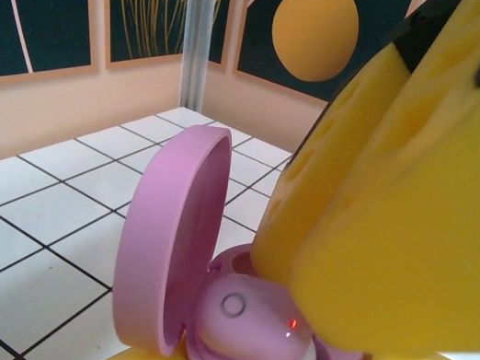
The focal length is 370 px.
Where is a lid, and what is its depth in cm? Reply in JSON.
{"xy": [171, 226], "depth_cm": 5.2}
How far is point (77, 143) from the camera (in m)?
0.613
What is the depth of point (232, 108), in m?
0.856
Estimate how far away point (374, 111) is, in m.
0.078
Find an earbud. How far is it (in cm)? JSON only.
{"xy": [249, 321], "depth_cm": 6.6}
